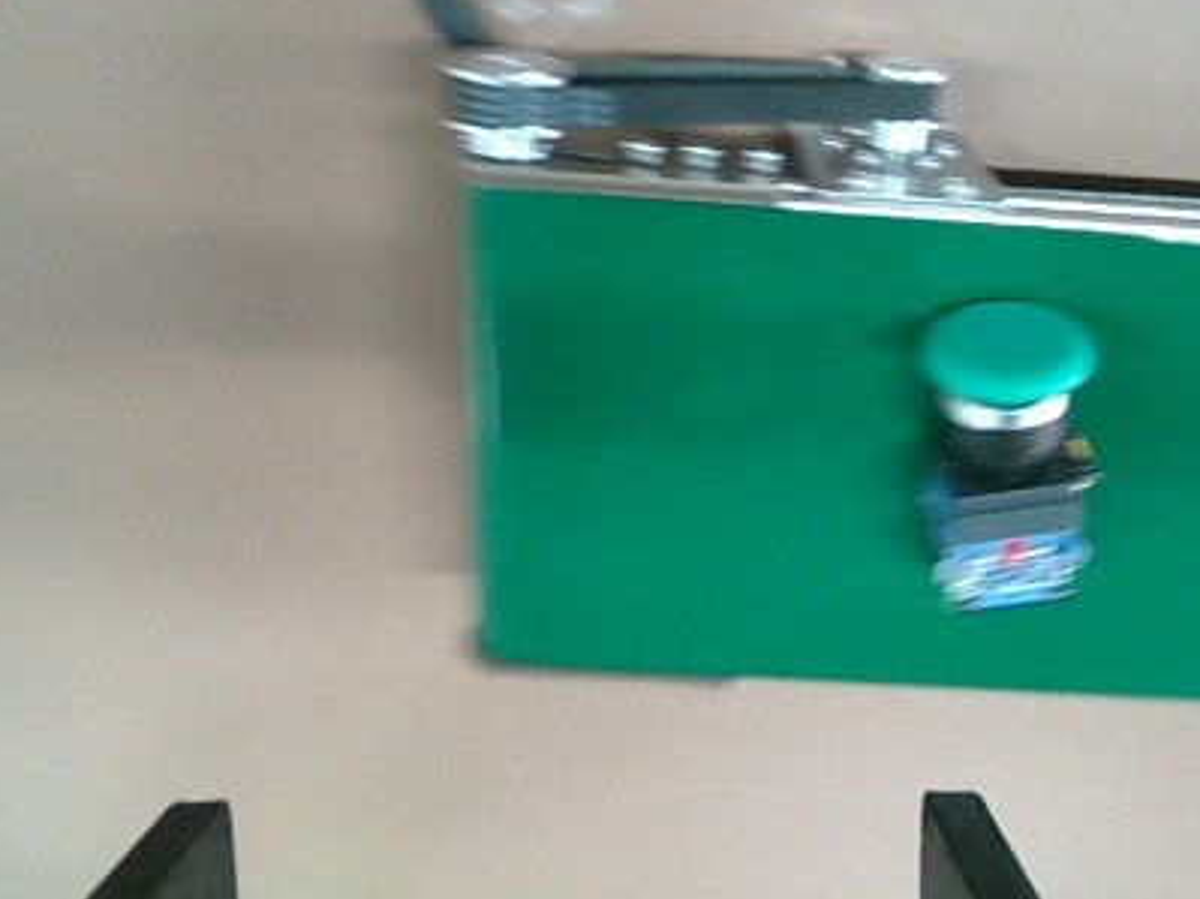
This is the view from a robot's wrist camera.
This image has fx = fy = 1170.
**Question:** how long is the green-capped button @ (x=1000, y=353)
Answer in cm. Number only.
**Answer:** 4.2

**Question:** Please tell me the depth of the green-capped button @ (x=1000, y=353) as seen from the camera. Answer in cm. Number only.
**Answer:** 28.7

